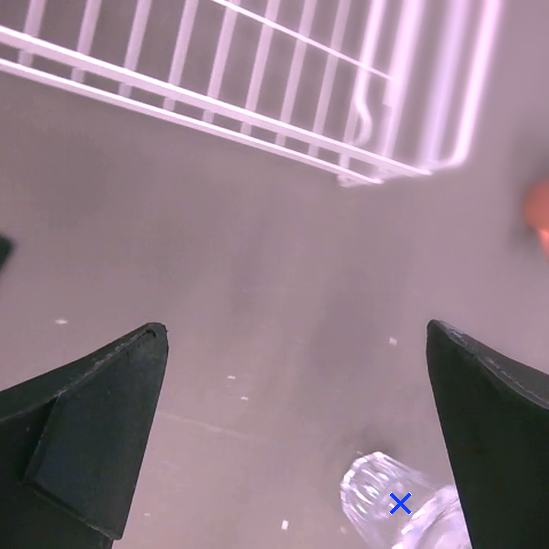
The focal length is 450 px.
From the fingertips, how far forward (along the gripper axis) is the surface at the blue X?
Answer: 1.5 cm
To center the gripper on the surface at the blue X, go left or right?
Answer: Right
